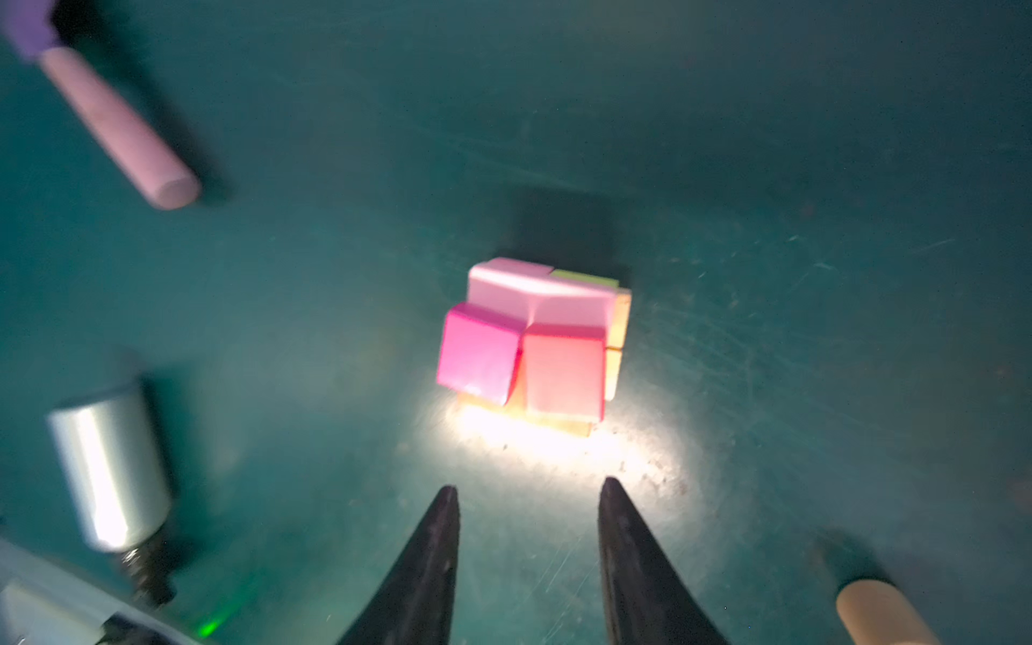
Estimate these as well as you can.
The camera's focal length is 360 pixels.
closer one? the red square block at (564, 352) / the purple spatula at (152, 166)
The red square block.
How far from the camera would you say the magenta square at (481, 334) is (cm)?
Roughly 13.9 cm.
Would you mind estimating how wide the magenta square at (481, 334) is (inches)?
Roughly 1.2 in.
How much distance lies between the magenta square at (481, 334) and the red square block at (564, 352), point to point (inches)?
Roughly 1.3 in.
